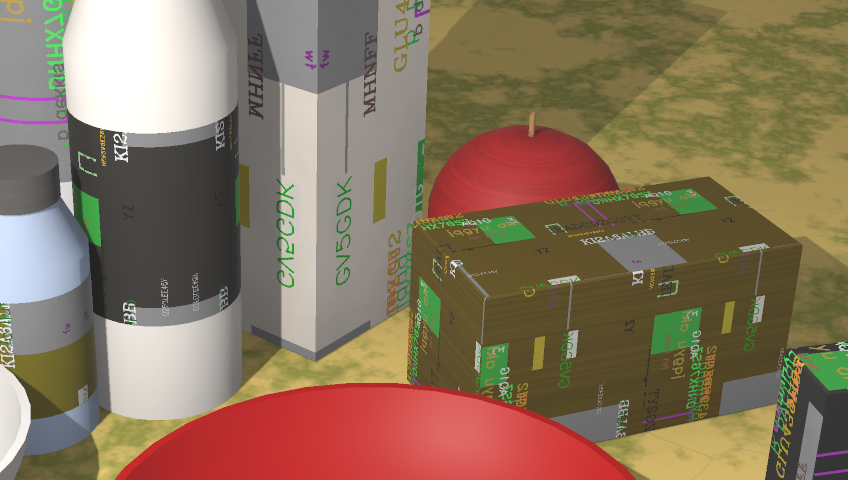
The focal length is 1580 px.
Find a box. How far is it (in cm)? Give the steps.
Location: (606, 306)
Edge pixels: (408, 346), (795, 287)
Size in the image = √((795 − 408)² + (346 − 287)²) = 391 px
Physical size ≈ 14.7 cm
Distance = focal length × physical size / size in the image = 1580 × 14.7 / 391 = 59.4 cm
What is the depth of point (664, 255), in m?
0.567
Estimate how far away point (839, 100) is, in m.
0.909
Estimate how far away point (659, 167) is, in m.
0.813
